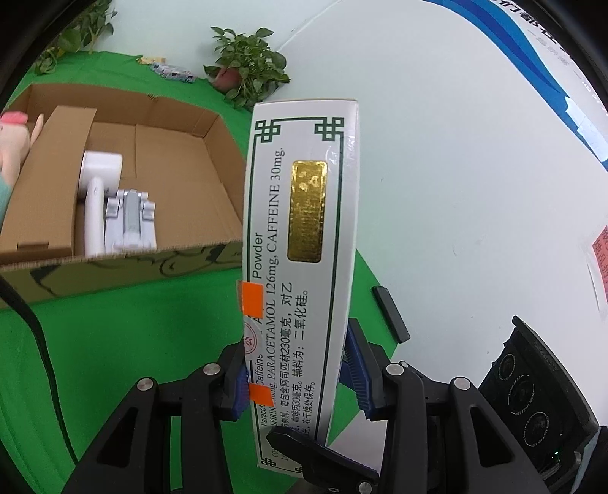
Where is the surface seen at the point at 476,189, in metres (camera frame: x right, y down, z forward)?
(0.495, -0.214, 0.511)

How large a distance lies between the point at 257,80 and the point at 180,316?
89.3cm

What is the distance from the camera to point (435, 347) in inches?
24.53

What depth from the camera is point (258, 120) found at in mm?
64

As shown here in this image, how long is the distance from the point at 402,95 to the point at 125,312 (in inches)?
34.23

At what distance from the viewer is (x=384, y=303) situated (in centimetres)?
57.2

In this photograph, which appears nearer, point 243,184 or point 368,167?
point 243,184

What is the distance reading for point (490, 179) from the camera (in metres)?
0.479

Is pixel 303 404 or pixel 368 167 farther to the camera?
pixel 368 167

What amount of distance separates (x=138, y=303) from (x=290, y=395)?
0.182 m

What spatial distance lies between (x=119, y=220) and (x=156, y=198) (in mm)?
92

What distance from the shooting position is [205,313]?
234mm

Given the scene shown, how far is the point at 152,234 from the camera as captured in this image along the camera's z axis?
21.4 centimetres

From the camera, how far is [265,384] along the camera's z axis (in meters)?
0.085

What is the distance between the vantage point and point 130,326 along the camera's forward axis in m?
0.165

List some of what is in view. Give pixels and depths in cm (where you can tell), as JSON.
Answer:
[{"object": "open cardboard carton", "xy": [114, 266]}, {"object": "black bar", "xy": [391, 315], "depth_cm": 55.6}, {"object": "green cloth", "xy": [132, 342], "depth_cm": 15.9}, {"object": "long white medicine box", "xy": [304, 227], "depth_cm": 6.8}]

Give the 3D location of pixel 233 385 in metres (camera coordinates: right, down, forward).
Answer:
(-0.025, 0.043, 0.072)

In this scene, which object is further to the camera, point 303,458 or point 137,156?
point 137,156
